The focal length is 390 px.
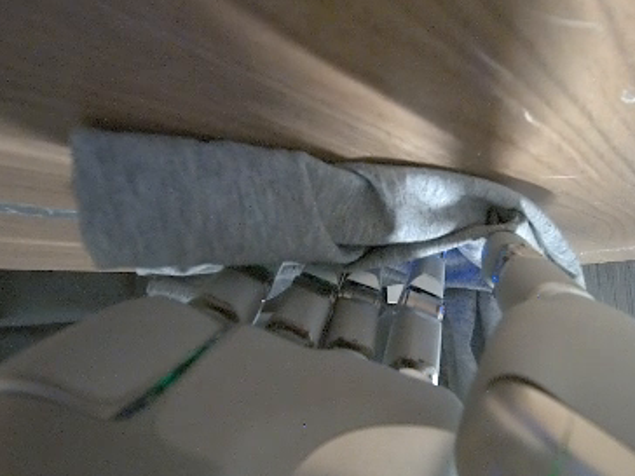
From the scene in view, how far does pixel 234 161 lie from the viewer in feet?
0.291

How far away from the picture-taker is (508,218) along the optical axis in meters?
0.114

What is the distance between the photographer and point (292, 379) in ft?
0.221

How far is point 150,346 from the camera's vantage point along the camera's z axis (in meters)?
0.071

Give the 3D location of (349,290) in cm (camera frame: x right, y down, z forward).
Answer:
(1.1, 1.5, 12.0)

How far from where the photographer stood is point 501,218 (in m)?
0.115

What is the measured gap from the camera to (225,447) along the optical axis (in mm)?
59

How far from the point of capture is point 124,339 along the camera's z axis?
71mm

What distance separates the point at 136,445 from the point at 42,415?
0.043ft

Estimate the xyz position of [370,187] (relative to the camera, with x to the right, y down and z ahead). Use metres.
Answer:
(0.014, -0.012, 0.099)

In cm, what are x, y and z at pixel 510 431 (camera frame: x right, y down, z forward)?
(2.6, 2.4, 4.7)

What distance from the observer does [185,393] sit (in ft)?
0.211

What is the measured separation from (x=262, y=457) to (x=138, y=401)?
0.068ft

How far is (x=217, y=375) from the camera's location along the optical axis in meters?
0.067
